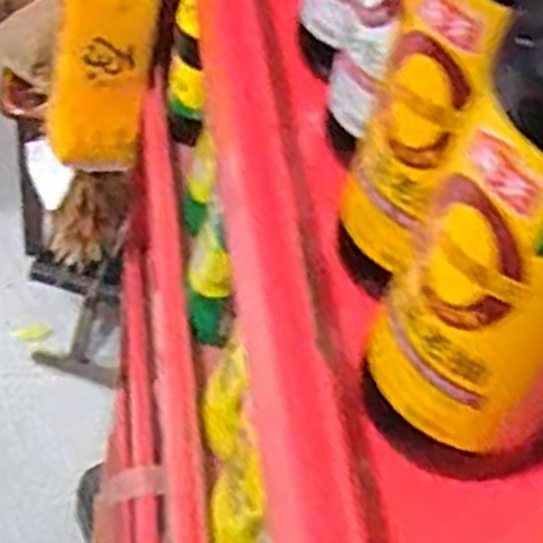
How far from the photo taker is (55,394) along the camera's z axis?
1.831 m

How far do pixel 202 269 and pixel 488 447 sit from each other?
454mm

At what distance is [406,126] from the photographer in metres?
0.321

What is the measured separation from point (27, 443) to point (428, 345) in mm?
1625

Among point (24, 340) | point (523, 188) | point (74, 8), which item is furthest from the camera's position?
point (24, 340)

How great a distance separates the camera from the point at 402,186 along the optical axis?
33.6cm

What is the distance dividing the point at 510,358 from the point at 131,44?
0.705m

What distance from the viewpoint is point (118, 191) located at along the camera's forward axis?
127.1cm

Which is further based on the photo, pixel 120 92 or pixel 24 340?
pixel 24 340

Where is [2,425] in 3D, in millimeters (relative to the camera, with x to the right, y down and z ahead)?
(-520, 297, 1822)

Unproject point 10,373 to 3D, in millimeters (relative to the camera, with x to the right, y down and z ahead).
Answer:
(-513, 201, 1840)

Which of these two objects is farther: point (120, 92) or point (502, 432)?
point (120, 92)

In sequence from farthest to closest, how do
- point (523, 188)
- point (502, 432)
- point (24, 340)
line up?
point (24, 340)
point (502, 432)
point (523, 188)

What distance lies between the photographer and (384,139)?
33.8 centimetres

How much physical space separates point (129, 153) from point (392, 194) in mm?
722

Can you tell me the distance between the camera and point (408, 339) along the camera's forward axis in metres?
0.310

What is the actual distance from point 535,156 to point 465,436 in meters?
0.116

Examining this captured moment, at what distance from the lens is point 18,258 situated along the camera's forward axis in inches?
75.94

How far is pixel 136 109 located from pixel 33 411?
1.009m

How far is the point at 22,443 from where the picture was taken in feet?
5.950

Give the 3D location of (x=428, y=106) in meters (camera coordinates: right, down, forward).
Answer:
(0.050, -0.053, 0.307)

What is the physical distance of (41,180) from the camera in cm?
110.4
